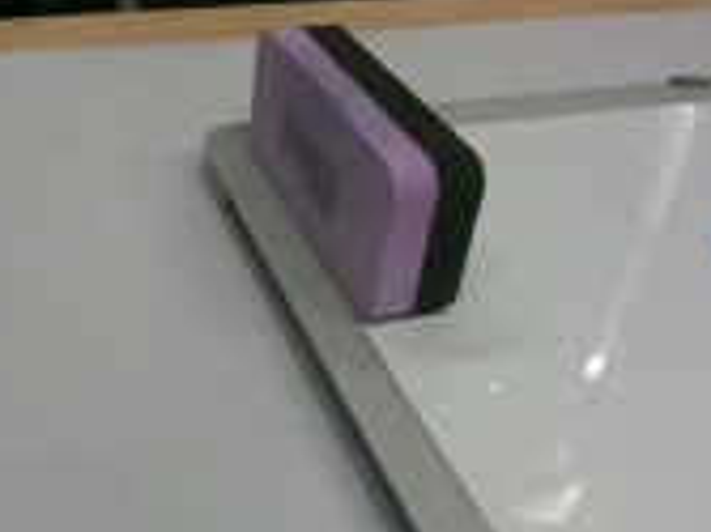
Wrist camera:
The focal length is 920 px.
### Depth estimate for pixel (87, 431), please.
23.1 cm

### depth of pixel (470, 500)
21.5 cm

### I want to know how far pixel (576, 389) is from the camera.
25.6 cm

